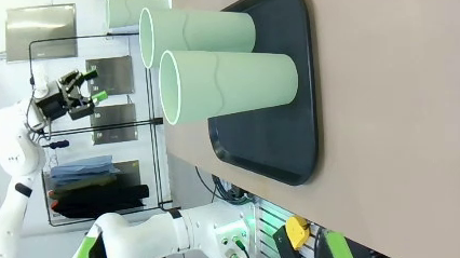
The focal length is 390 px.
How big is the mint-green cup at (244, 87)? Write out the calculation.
Real span ≈ 17.2 cm
Opposite edges: (160, 87), (297, 87)
Span in pixels = 297 − 160 = 137 px
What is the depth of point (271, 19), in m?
0.513
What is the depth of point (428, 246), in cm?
30.6
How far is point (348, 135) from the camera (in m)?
0.404
